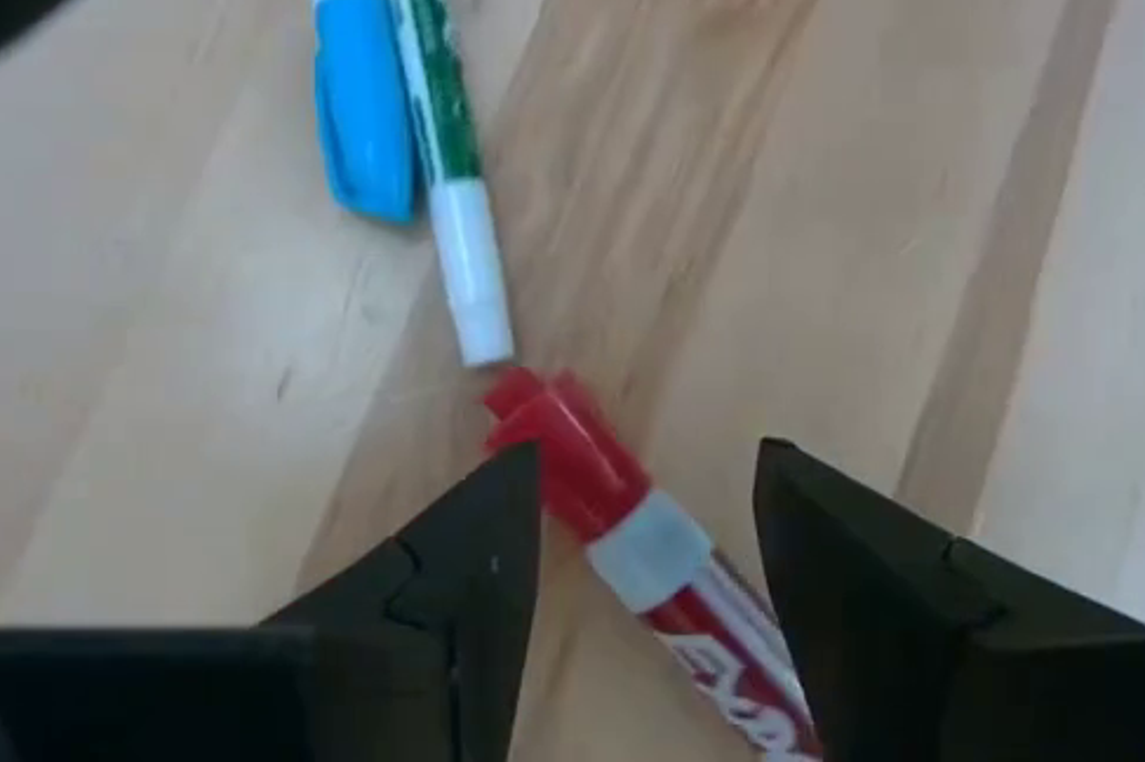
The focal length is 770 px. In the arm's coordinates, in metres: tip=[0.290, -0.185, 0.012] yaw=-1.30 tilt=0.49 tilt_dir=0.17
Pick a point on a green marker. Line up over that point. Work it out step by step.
Green marker: at (450, 186)
Going straight down, the gripper lands at: (640, 476)
Offset right in the picture ≈ -0.032 m
Offset up in the picture ≈ 0.047 m
Picture right, in the arm's axes = (cos(yaw), sin(yaw)) = (cos(-1.30), sin(-1.30)) = (0.267, -0.964)
Picture up, in the arm's axes = (-sin(yaw), cos(yaw)) = (0.964, 0.267)
Move = offset right × picture right + offset up × picture up = -0.032 × (0.267, -0.964) + 0.047 × (0.964, 0.267) = (0.037, 0.043) m
Goal = tip + move = (0.290, -0.185) + (0.037, 0.043) = (0.327, -0.142) m
Distance to move = √(0.037² + 0.043²) = 0.057 m
Lined up to begin with (within 0.02 m)? 0.057 ≥ 0.02, so no
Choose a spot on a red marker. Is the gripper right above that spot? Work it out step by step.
Red marker: at (654, 558)
Going straight down, the gripper lands at: (640, 476)
Offset right in the picture ≈ 0.002 m
Offset up in the picture ≈ -0.013 m
Picture right, in the arm's axes = (cos(yaw), sin(yaw)) = (cos(-1.30), sin(-1.30)) = (0.267, -0.964)
Picture up, in the arm's axes = (-sin(yaw), cos(yaw)) = (0.964, 0.267)
Move = offset right × picture right + offset up × picture up = 0.002 × (0.267, -0.964) + (-0.013) × (0.964, 0.267) = (-0.012, -0.005) m
Goal = tip + move = (0.290, -0.185) + (-0.012, -0.005) = (0.278, -0.190) m
Distance to move = √((-0.012)² + (-0.005)²) = 0.013 m
Lined up (within 0.02 m)? 0.013 < 0.02, so yes
